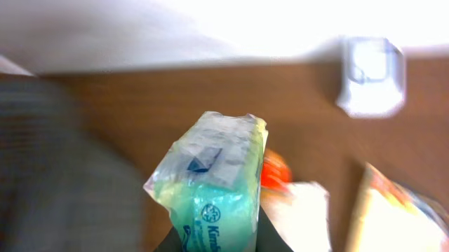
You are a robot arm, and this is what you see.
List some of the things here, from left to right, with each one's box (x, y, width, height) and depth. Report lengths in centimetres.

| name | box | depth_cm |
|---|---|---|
| dark gray fabric | [0, 78, 145, 174] | 42.4 |
| white plastic packet | [260, 182, 72, 70] | 38.0 |
| red tomato | [261, 149, 31, 42] | 39.3 |
| white plastic packet | [336, 37, 70, 81] | 41.6 |

